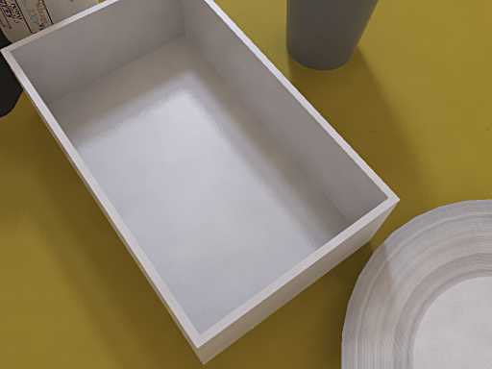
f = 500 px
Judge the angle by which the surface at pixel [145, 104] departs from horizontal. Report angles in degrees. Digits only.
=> 0
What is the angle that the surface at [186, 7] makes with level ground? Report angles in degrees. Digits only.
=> 90
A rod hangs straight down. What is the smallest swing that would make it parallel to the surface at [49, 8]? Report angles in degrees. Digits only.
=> 0
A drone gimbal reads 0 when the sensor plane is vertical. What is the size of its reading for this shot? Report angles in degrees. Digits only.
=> 64
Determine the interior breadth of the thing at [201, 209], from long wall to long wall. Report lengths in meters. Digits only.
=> 0.11
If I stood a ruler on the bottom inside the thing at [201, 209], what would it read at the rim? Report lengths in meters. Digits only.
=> 0.05
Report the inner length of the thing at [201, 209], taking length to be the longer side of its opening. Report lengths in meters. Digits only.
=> 0.18
